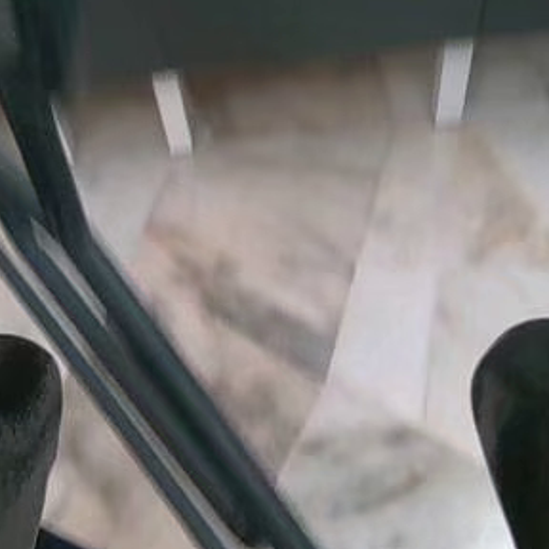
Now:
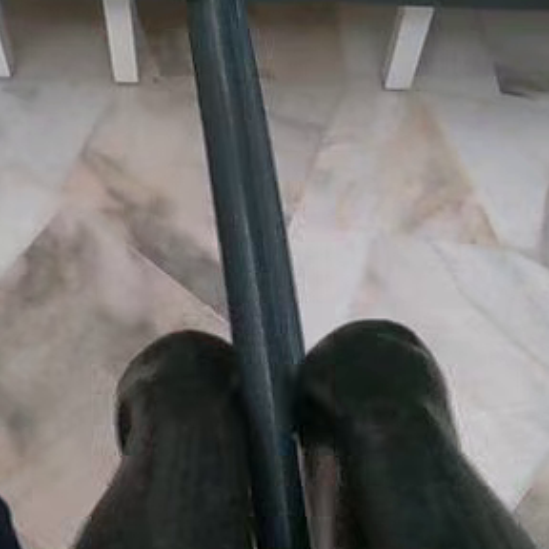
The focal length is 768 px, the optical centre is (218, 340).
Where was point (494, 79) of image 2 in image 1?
[547, 100]
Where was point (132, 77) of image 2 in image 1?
[187, 147]
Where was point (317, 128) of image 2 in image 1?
[371, 174]
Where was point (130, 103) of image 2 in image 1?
[187, 173]
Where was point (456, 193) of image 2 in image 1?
[521, 219]
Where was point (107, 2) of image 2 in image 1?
[156, 78]
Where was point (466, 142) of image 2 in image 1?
[524, 167]
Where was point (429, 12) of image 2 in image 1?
[470, 43]
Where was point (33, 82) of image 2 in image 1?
[94, 166]
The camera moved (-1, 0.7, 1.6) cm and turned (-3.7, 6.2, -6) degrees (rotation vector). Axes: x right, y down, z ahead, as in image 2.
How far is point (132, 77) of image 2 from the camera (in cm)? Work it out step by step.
Match in image 1: (187, 147)
Lens distortion: small
Corrected for the turn = (187, 147) rotated by (3.7, -6.2, 6) degrees = (125, 85)
Parallax in y = 85 - 77 = 8 px, too small to triangulate
Depth by eye ≈ 110.5 cm
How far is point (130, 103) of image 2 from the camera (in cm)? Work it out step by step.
Match in image 1: (187, 173)
Lens distortion: small
Corrected for the turn = (187, 173) rotated by (3.7, -6.2, 6) degrees = (123, 112)
Parallax in y = 112 - 103 = 9 px, too small to triangulate
Depth by eye ≈ 109.9 cm
